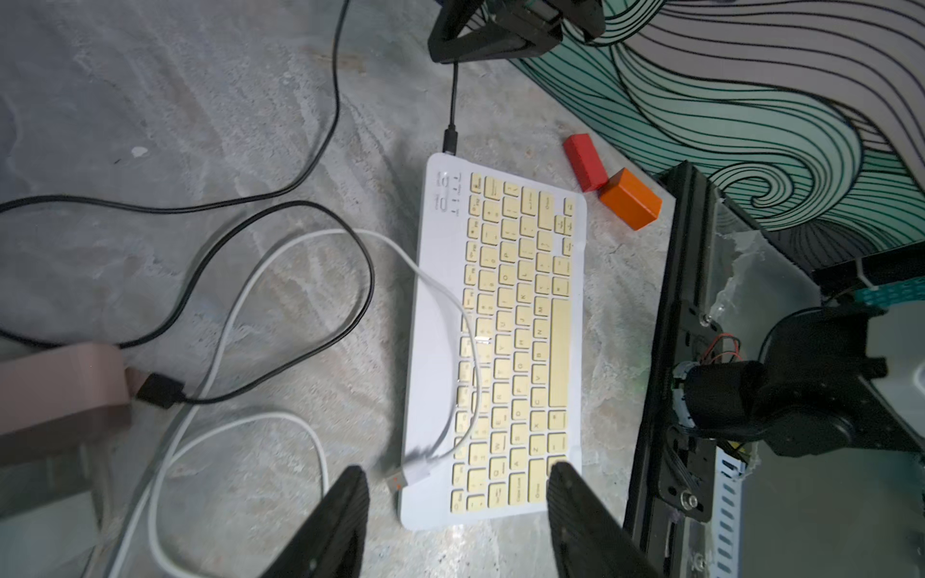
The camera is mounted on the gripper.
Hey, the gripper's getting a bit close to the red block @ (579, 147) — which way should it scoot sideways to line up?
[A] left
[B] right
[B] right
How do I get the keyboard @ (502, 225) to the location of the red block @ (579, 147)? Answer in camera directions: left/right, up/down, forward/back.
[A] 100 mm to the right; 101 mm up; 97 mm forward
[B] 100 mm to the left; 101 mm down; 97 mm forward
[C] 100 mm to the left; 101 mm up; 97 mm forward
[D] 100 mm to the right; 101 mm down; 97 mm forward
[A] 100 mm to the right; 101 mm up; 97 mm forward
